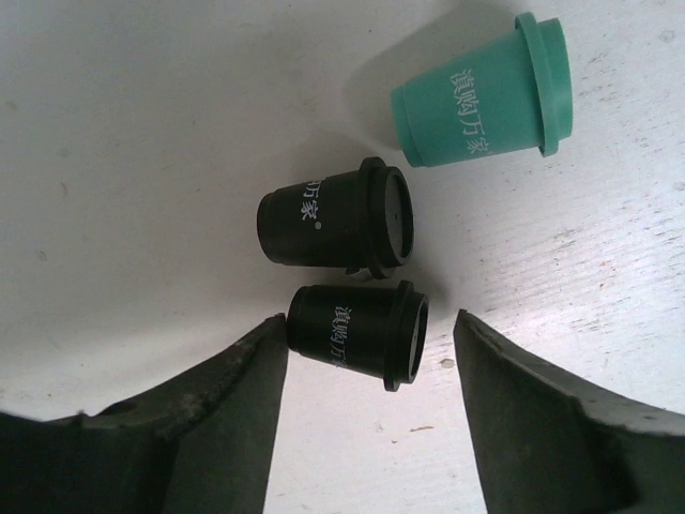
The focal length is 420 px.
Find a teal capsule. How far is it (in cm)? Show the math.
Position in the image: (487, 102)
Endpoints: (391, 97), (570, 81)
Apparent size = √((570 − 391)² + (97 − 81)²) = 180 px
Real size ≈ 4.4 cm
Depth = focal length × real size ÷ apparent size = 420 × 4.4 ÷ 180 = 10.3 cm
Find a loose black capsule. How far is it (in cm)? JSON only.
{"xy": [359, 334], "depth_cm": 13.1}
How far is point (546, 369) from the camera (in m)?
0.093
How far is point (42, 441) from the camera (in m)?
0.040
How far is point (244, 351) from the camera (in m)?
0.109
